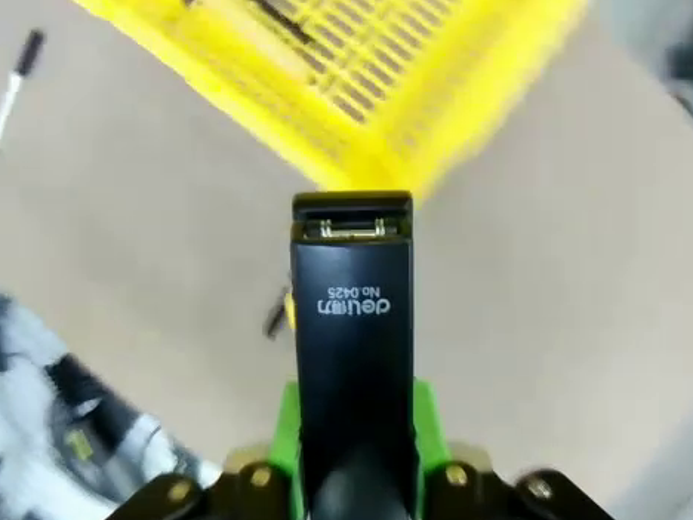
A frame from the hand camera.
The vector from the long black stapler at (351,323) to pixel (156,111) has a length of 424 mm.
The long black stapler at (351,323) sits 113 mm from the camera.
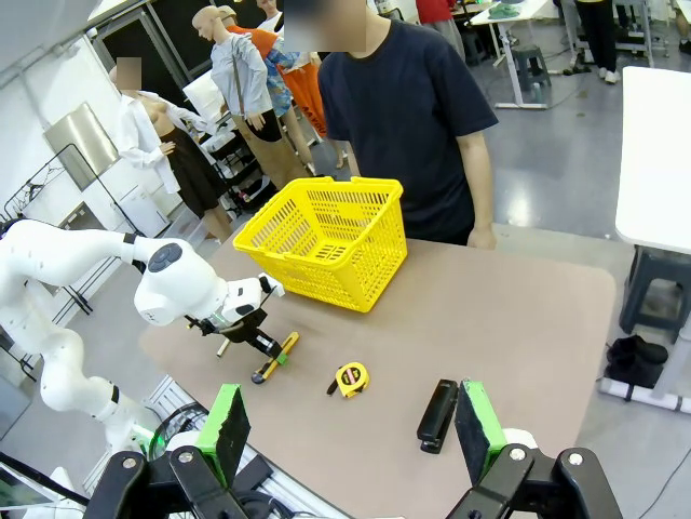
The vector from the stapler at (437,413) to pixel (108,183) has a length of 4228 mm.
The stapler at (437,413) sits 568 mm from the camera.
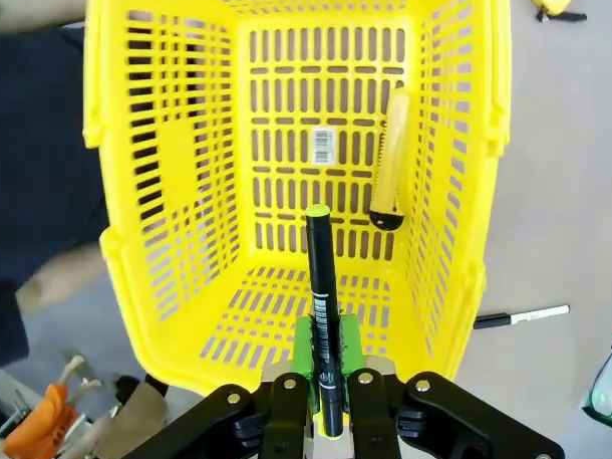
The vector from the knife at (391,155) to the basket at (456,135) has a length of 136 mm.
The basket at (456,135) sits 209 mm from the camera.
